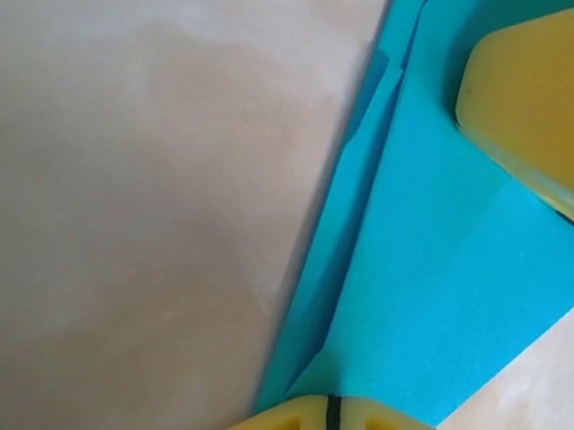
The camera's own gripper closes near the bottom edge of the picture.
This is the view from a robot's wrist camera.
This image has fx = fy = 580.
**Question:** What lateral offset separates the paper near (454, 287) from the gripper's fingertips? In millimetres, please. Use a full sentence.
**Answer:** The side-to-side move that centers the gripper on the paper near (454, 287) is 22 mm right.

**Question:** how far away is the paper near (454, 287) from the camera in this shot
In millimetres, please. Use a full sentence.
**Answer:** The z-distance from the camera to the paper near (454, 287) is 106 mm.

